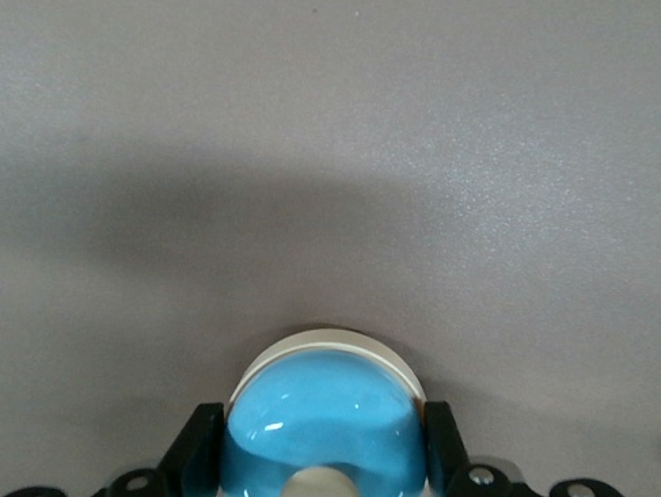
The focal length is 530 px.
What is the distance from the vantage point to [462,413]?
0.168 m

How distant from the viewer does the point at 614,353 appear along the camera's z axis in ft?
0.537

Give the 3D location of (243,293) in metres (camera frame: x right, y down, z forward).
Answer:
(-0.027, 0.014, 0.168)

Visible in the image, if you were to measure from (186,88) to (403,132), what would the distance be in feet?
0.224

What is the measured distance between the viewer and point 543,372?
0.543ft

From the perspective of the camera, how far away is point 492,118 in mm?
159

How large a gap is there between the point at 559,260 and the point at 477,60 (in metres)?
0.067

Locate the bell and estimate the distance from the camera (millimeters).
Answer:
[325,450], 128 millimeters

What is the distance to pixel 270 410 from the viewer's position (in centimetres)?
13.4

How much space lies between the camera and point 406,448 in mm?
134

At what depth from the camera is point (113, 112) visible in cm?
16.5

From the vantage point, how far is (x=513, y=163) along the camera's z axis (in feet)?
0.525

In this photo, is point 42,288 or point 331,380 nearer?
point 331,380

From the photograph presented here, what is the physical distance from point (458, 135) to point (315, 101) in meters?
0.045

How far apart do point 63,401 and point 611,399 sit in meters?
0.177

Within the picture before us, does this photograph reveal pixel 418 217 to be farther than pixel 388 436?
Yes

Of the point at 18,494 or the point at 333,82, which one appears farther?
the point at 333,82

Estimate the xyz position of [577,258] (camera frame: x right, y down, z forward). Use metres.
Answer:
(0.078, 0.003, 0.162)
